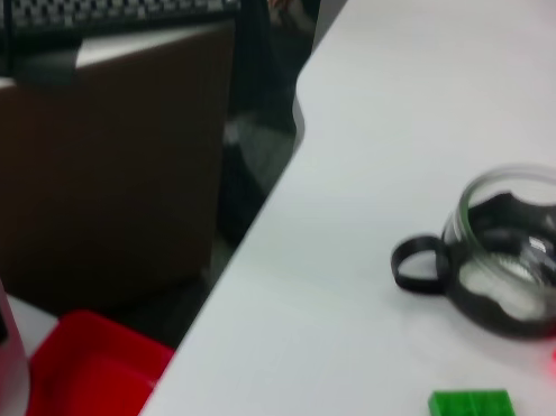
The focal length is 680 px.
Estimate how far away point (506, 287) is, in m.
0.30
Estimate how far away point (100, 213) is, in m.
1.01
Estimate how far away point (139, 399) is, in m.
0.81
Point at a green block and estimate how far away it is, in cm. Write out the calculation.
Location: (459, 412)
Endpoints: (432, 413), (513, 411)
Size in the image = √((513 - 432)² + (413 - 411)²) = 81 px
Real size ≈ 3.3 cm
Distance = focal length × real size / size in the image = 680 × 3.3 / 81 = 27.7 cm
